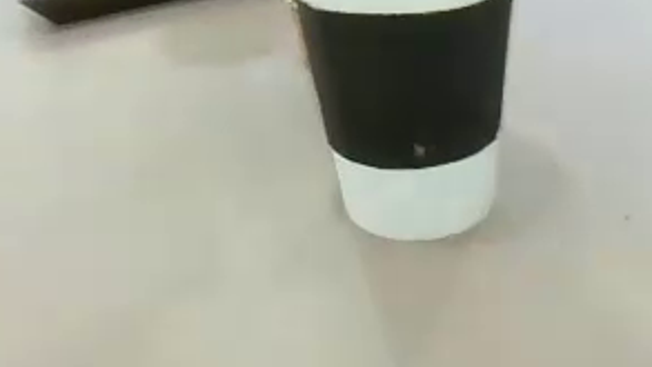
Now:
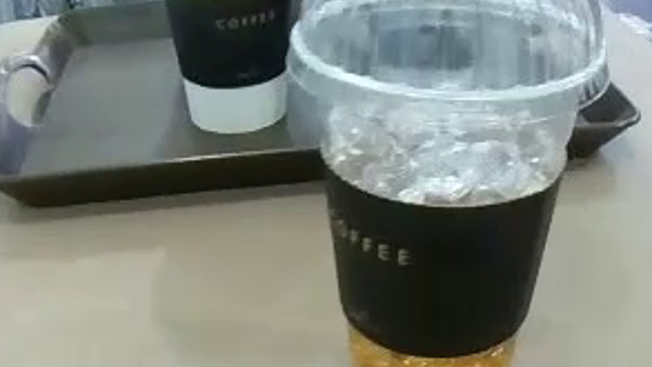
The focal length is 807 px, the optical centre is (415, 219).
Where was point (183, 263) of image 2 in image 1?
[178, 27]
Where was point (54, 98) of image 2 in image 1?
out of view
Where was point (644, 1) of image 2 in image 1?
out of view
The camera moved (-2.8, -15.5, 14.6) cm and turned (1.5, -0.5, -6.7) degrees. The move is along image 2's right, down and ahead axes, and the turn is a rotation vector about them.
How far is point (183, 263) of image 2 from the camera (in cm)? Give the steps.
Match in image 1: (178, 27)
Lens distortion: too large to triangulate
Estimated depth ≈ 37.8 cm
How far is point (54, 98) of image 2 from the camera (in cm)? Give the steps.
Match in image 1: out of view, so can't triangulate
Estimated depth ≈ 52.6 cm
